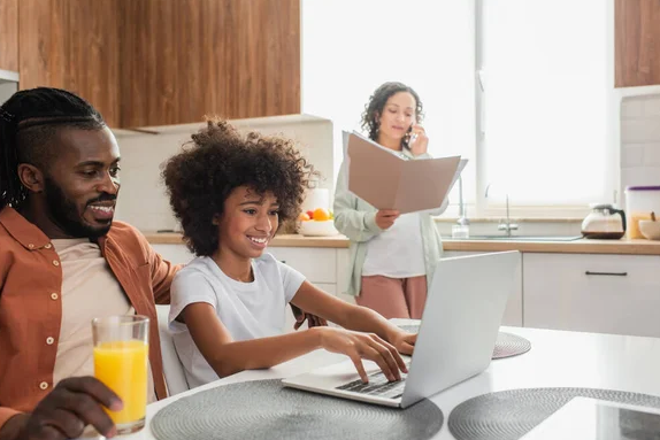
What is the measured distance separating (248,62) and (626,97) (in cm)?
175

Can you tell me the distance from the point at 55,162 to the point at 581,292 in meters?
1.92

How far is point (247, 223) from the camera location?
144 cm

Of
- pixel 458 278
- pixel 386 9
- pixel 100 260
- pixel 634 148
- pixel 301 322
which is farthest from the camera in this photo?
pixel 386 9

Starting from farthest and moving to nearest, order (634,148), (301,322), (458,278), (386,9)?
(386,9), (634,148), (301,322), (458,278)

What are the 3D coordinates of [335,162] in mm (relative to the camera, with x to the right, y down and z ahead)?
(27, -298, 3446)

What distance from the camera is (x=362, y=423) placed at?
0.77 m

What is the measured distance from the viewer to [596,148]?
306 cm

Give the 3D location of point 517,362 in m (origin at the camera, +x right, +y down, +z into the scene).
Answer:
(0.31, 0.23, 1.09)

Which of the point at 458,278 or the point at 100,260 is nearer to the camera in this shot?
the point at 458,278

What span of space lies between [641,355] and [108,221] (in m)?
0.97

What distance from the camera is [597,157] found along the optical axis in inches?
120

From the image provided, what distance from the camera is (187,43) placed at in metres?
3.44

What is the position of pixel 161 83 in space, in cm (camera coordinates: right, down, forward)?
(-89, -73, 352)

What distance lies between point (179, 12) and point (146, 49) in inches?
10.9

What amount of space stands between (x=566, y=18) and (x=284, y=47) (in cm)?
133

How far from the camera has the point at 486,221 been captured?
322 centimetres

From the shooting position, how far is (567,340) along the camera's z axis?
1276mm

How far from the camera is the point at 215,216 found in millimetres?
1489

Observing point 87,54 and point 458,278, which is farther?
point 87,54

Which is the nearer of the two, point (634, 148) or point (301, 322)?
point (301, 322)

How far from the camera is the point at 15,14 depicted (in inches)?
116

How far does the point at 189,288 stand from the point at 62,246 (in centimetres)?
25
